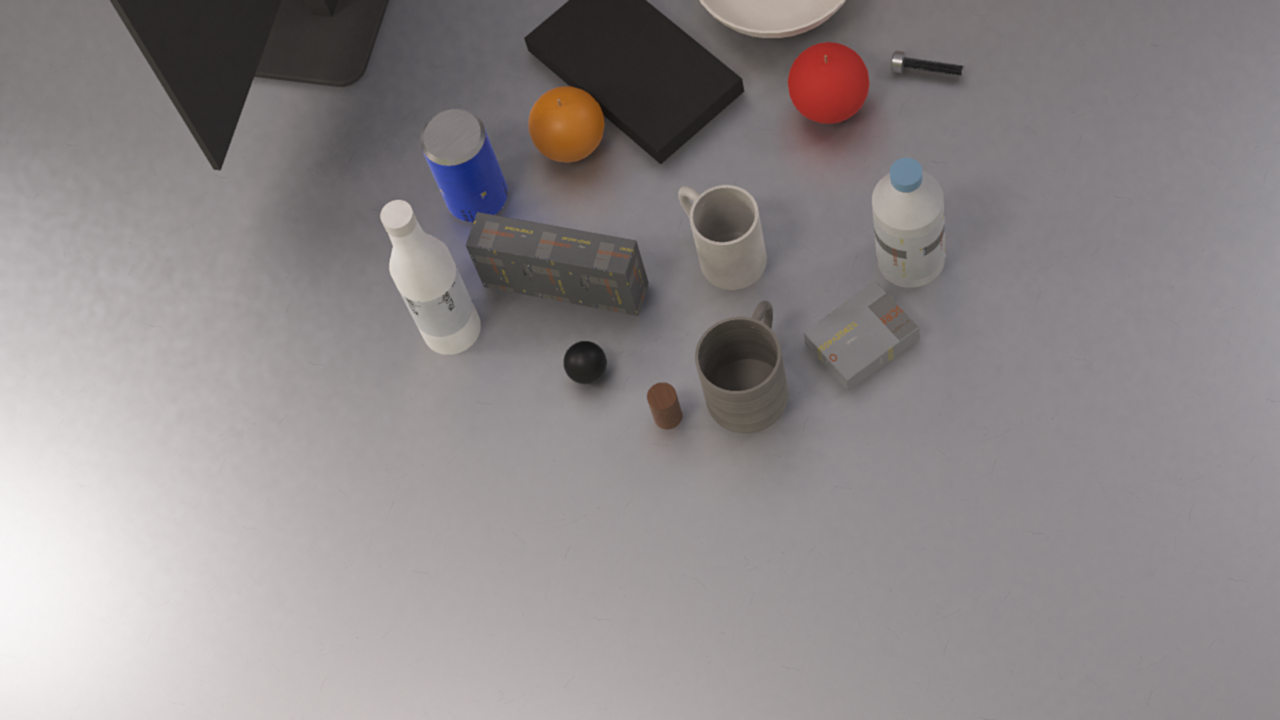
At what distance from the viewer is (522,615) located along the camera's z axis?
201.3 cm

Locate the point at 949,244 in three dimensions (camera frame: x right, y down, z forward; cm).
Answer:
(30.8, -11.5, 212.2)

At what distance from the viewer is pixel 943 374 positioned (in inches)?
81.14

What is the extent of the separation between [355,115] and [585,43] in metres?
0.26

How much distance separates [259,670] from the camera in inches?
79.76

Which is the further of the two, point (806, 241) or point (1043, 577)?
point (806, 241)

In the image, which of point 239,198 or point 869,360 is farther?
point 239,198

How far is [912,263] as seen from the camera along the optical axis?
2.06 m

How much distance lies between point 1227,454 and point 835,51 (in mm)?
556

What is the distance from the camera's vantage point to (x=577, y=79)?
224.1 centimetres

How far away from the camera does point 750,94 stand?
223.4 cm

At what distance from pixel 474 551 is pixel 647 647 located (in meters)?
0.20

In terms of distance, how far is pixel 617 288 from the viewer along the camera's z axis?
6.860 feet

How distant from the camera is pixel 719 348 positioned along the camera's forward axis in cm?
205.7

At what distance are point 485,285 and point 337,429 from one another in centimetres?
20.9

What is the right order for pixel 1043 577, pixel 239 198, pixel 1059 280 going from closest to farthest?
pixel 1043 577
pixel 1059 280
pixel 239 198

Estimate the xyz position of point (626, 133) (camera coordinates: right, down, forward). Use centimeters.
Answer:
(-1.4, -23.6, 222.8)
